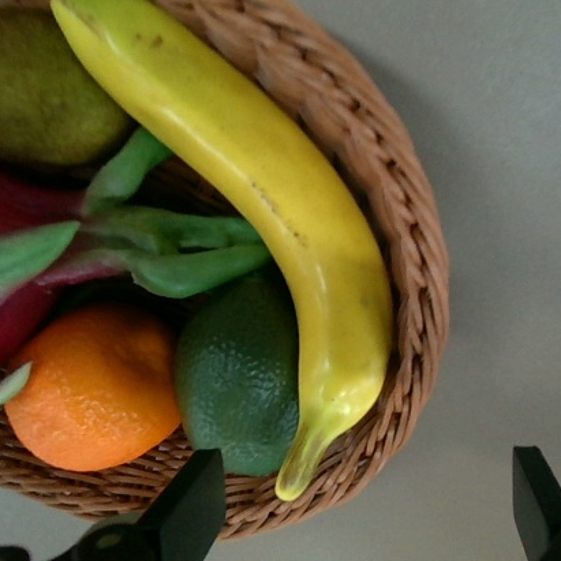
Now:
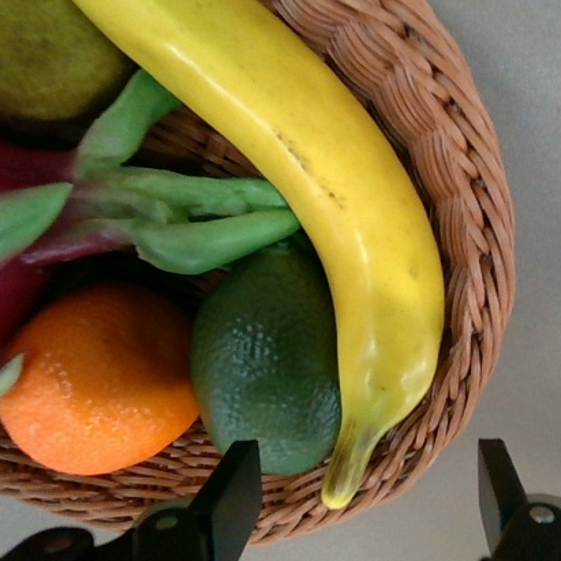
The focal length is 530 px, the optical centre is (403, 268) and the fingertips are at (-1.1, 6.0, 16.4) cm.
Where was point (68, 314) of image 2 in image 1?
[72, 329]
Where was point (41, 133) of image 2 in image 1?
[57, 172]
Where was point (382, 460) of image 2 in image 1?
[338, 465]
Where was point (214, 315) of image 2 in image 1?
[195, 334]
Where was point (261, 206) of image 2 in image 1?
[240, 241]
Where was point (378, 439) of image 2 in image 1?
[327, 444]
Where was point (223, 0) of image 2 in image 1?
[210, 75]
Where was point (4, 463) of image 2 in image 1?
[8, 459]
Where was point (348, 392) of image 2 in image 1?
[305, 402]
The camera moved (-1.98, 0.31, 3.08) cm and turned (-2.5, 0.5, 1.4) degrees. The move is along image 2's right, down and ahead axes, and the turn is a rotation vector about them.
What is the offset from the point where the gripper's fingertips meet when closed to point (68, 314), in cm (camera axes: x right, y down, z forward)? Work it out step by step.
In image 1: (72, 329)
Lens distortion: small
Without the rotation = (72, 329) rotated by (2.5, -0.5, -1.4) degrees = (68, 314)
Disparity in x = 68 − 68 = 0 px, too small to triangulate
Depth by eye ≈ 19.1 cm
Right of the camera = (x − centre x) × depth / focal length = (68 − 403) × 19.1 / 530 = -12.1 cm
Down from the camera = (y − centre y) × depth / focal length = (314 − 268) × 19.1 / 530 = 1.7 cm
From the fingertips = (right, down, depth) − fingertips = (-12.1, 1.7, 19.1) − (-1.1, 6.0, 16.4) = (-11.0, -4.3, 2.7) cm
Would closing now pinch that exact spot? no
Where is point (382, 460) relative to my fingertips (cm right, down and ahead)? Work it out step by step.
In image 1: (338, 465)
Lens distortion: small
Without the rotation = (338, 465) rotated by (2.5, -0.5, -1.4) degrees = (339, 441)
Disparity in x = 339 − 382 = -43 px
Pixels from centre = 339 − 403 = -64 px
Depth = (focal length × move right − pixels from centre × move ahead) / disparity = (530 × (-1.98) − (-64) × 3.08) / (-43) = (-1049.4 − (-197.12)) / (-43) = -852.28 / (-43) = 19.8 cm
Right of the camera = (x − centre x) × depth / focal length = (382 − 403) × 19.8 / 530 = -0.8 cm
Down from the camera = (y − centre y) × depth / focal length = (460 − 268) × 19.8 / 530 = 7.2 cm
From the fingertips = (right, down, depth) − fingertips = (-0.8, 7.2, 19.8) − (-1.1, 6.0, 16.4) = (0.3, 1.2, 3.4) cm
Would closing now pinch that exact spot? no
